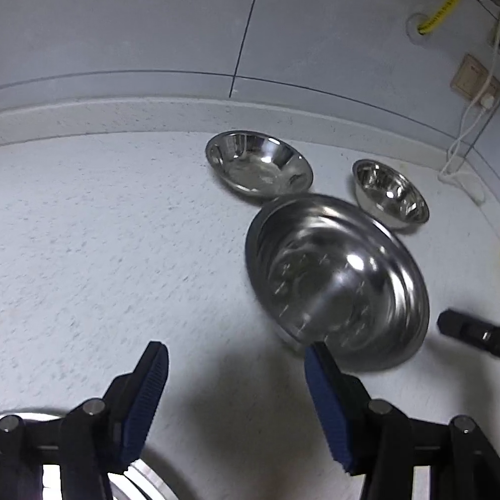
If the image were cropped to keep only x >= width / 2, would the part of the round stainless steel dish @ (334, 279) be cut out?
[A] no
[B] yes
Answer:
[A]
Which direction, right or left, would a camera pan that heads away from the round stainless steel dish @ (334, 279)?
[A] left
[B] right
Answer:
[A]
